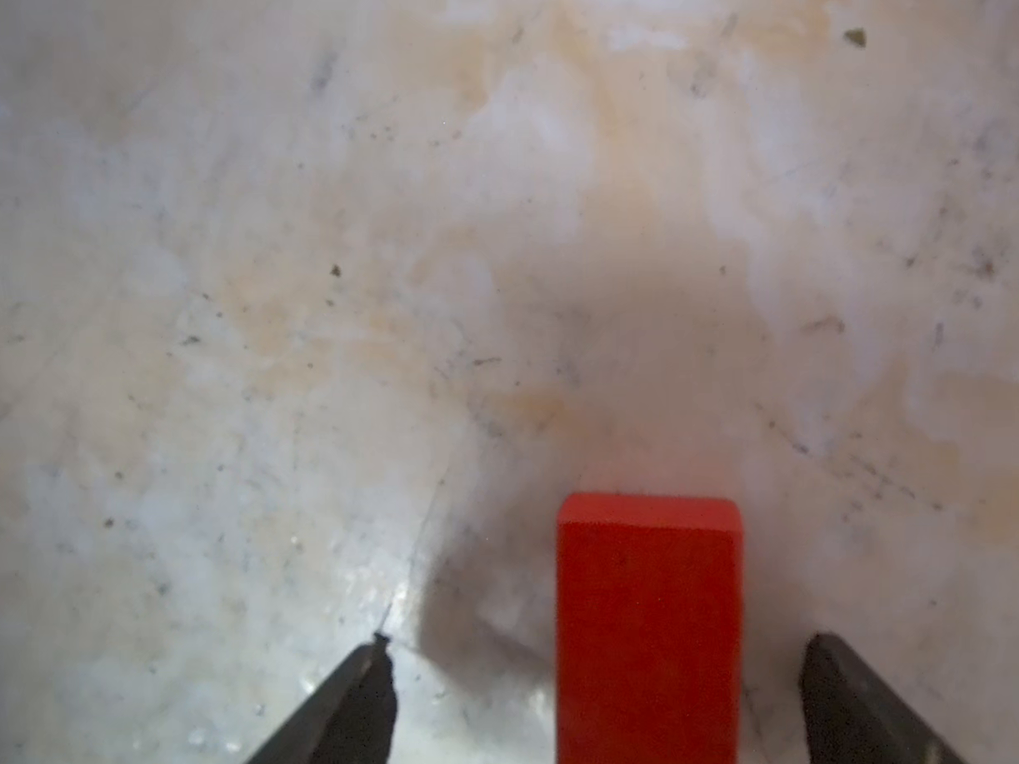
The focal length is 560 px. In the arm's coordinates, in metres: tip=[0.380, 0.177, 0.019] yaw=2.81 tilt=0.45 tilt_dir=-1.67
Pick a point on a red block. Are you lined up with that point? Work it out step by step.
Red block: at (646, 656)
Spot straight below the gripper: (591, 690)
Error right in the image ≈ 0.009 m
Error up in the image ≈ 0.010 m
Image right, in the arm's axes = (cos(yaw), sin(yaw)) = (cos(2.81), sin(2.81)) = (-0.946, 0.326)
Image up, in the arm's axes = (-sin(yaw), cos(yaw)) = (-0.326, -0.946)
Move = error right * image right + error up * image up = 0.009 * (-0.946, 0.326) + 0.010 * (-0.326, -0.946) = (-0.012, -0.007) m
Target = tip + move = (0.380, 0.177) + (-0.012, -0.007) = (0.368, 0.170) m
Length of the move = sqrt((-0.012)^2 + (-0.007)^2) = 0.014 m
Lined up (within 0.02 m)? 0.014 < 0.02, so yes
